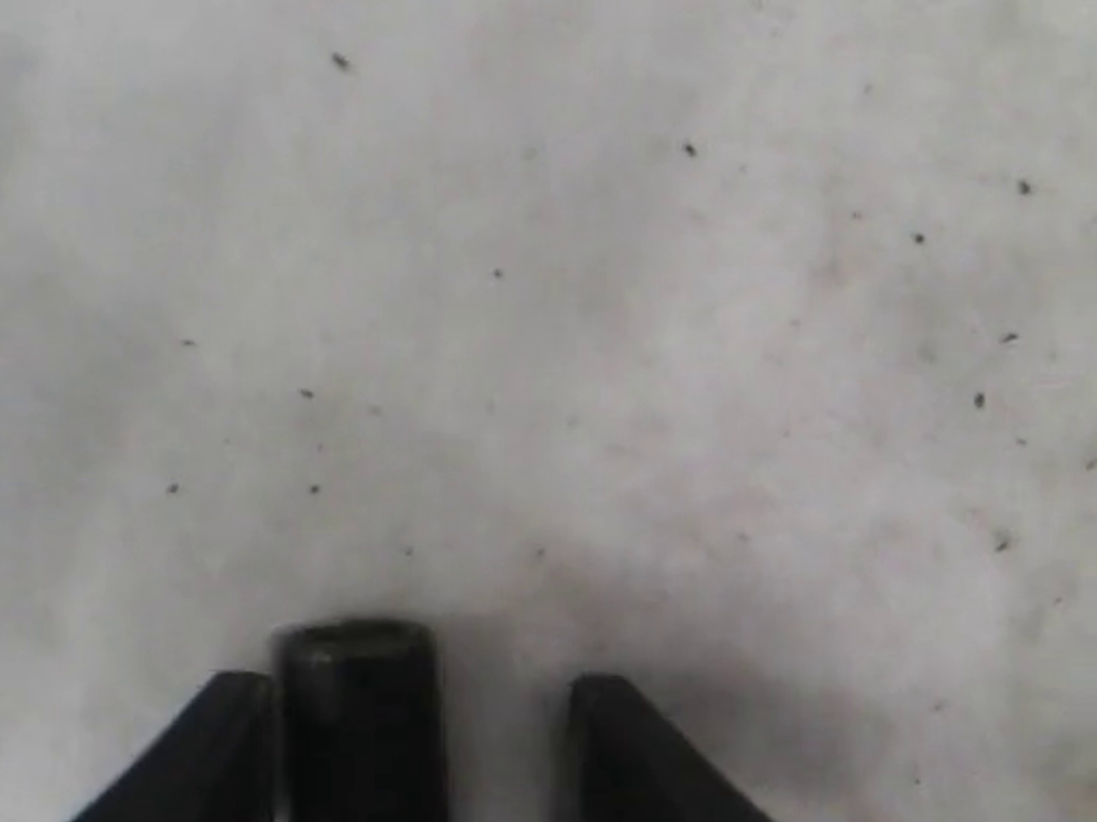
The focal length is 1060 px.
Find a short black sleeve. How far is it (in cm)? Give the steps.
Pixel: (360, 797)
Endpoints: (288, 807), (449, 794)
Span in pixels = √((449 - 288)² + (807 - 794)²) = 162 px
Real span ≈ 1.8 cm
Depth = focal length · real span / span in pixels = 1060 · 1.8 / 162 = 11.8 cm
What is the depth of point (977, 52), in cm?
12.3
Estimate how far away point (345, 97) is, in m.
0.129
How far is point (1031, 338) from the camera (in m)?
0.123
